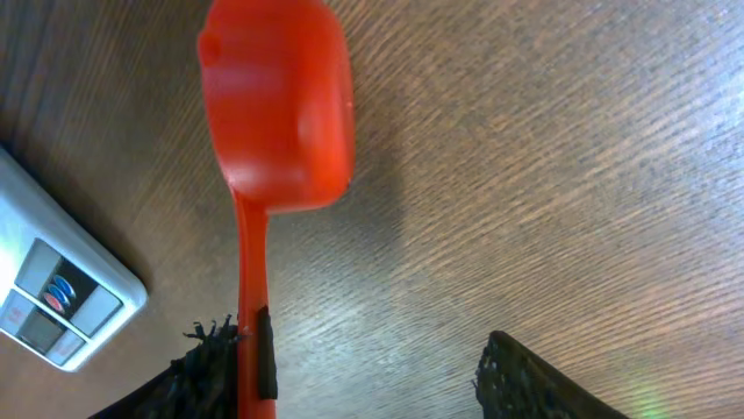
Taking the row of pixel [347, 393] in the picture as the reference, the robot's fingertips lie above it.
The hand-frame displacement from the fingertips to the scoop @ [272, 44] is 0.9 inches left, 2.7 inches up and 0.9 inches forward.
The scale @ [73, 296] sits 8.6 inches from the gripper's fingertips.
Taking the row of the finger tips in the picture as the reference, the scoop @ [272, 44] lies above it.
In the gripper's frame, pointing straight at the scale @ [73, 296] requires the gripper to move down.
